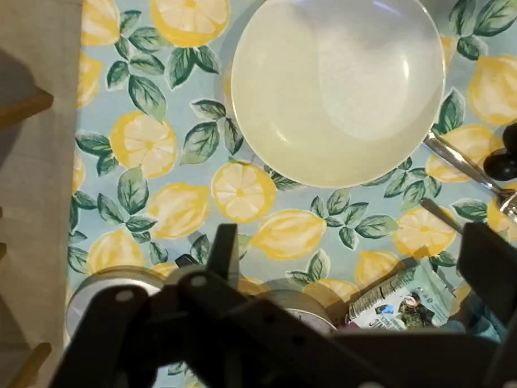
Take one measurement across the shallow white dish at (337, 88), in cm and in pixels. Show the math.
Physical size ≈ 21.7 cm
Opposite edges: (231, 84), (445, 84)
Size in pixels = 445 − 231 = 214 px
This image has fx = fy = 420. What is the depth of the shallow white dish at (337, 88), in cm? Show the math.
Depth = focal length × physical size ÷ size in pixels = 420 × 21.7 ÷ 214 = 42.6 cm
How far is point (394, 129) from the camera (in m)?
0.45
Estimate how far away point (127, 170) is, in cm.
48.1
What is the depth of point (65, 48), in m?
1.17
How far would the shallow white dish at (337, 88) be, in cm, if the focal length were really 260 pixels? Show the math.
Depth = focal length × physical size ÷ size in pixels = 260 × 21.7 ÷ 214 = 26.4 cm
